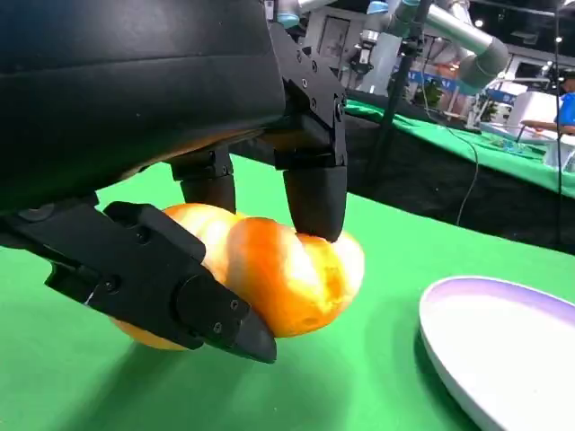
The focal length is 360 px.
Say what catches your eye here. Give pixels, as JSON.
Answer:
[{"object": "roll", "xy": [288, 269]}]

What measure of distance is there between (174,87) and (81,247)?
3.9 centimetres

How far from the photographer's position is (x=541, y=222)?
813mm

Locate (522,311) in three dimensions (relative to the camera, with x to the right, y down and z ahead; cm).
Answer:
(19.5, 8.0, 29.7)

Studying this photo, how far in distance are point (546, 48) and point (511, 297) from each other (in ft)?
19.543

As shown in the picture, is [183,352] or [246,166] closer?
[183,352]

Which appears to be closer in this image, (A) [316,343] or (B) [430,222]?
(A) [316,343]

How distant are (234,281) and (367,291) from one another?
0.661 feet

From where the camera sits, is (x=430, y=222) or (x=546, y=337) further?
(x=430, y=222)

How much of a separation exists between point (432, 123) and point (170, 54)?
43.20 inches

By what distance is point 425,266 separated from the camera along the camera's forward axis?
1.229ft

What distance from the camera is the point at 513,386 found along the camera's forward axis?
0.222 m

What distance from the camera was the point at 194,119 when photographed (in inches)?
2.68

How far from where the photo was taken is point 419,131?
0.854 m

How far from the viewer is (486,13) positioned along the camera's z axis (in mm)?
4840

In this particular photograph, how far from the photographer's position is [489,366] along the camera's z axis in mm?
233

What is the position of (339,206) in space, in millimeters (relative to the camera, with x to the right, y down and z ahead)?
(19, -4, 143)

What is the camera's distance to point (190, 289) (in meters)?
0.094
